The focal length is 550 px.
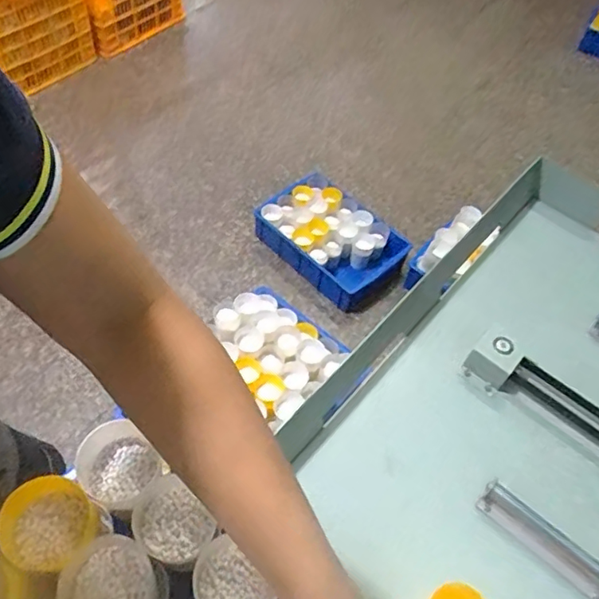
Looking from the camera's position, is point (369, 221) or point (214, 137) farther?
point (214, 137)

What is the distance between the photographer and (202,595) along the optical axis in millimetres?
417

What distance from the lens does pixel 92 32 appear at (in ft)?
6.064

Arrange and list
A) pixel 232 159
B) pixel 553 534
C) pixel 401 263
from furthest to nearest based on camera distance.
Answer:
pixel 232 159 → pixel 401 263 → pixel 553 534

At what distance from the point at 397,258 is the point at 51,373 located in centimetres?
92.0

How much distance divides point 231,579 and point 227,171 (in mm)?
1479

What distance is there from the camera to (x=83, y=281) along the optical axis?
0.926 feet

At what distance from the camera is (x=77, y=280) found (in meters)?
0.282

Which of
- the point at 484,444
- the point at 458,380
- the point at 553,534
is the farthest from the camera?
the point at 458,380

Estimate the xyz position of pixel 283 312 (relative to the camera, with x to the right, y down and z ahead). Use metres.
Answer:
(-0.037, 0.029, 1.241)

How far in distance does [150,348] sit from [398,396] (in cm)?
55.5

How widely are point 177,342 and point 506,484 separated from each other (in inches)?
20.55

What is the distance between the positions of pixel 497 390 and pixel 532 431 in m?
0.068

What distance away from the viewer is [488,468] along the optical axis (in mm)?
680

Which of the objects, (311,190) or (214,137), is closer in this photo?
(311,190)

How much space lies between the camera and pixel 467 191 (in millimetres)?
1718

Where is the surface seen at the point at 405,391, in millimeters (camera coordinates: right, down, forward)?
(152, 132, 797)

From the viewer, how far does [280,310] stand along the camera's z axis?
1.242 m

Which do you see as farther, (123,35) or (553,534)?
(123,35)

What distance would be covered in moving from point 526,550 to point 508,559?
2.4 centimetres

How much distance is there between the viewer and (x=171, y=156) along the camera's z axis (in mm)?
1763

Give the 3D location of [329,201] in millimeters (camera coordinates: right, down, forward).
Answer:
(84, -276, 1555)

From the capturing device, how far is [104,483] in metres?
0.449
